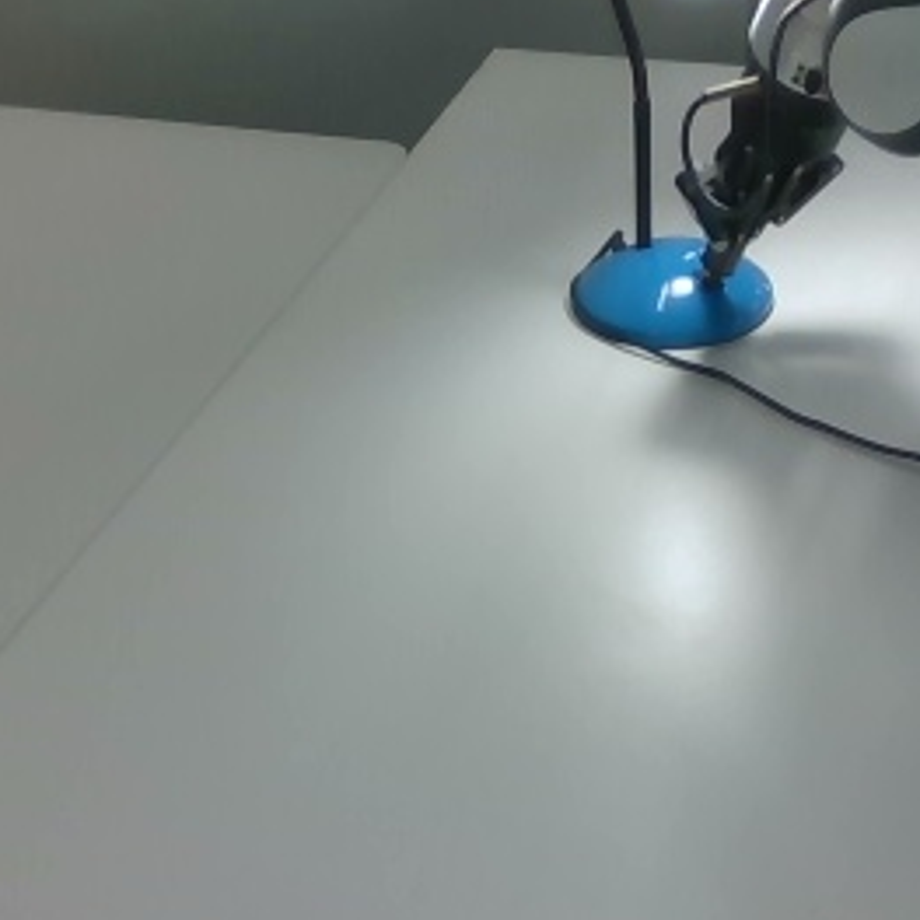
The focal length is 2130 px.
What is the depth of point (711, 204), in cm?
138.0
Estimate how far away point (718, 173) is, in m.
1.369
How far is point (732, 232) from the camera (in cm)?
142.1
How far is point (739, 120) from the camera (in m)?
1.348
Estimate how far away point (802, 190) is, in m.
1.425
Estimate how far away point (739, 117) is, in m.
1.347
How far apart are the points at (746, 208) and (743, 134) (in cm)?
6.3
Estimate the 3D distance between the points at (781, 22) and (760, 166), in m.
0.116
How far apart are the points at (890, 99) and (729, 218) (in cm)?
27.9
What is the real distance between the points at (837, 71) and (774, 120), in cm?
16.3
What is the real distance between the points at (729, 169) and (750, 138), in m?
0.027
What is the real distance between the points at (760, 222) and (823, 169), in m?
0.053
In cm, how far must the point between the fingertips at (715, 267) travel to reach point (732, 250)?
3.1
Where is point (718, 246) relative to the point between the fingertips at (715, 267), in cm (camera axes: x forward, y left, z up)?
-3.1, 0.3, 0.9
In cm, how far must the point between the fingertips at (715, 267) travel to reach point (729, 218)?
5.3
